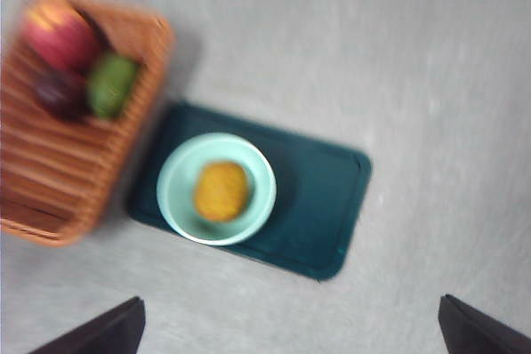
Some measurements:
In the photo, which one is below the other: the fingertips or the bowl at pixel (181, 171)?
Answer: the fingertips
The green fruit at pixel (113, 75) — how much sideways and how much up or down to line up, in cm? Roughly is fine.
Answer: left 21 cm / up 5 cm
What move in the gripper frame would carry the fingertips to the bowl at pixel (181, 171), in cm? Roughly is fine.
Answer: left 12 cm / down 5 cm / forward 32 cm
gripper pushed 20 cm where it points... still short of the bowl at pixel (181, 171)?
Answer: yes
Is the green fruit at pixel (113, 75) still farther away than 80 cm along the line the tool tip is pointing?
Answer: no
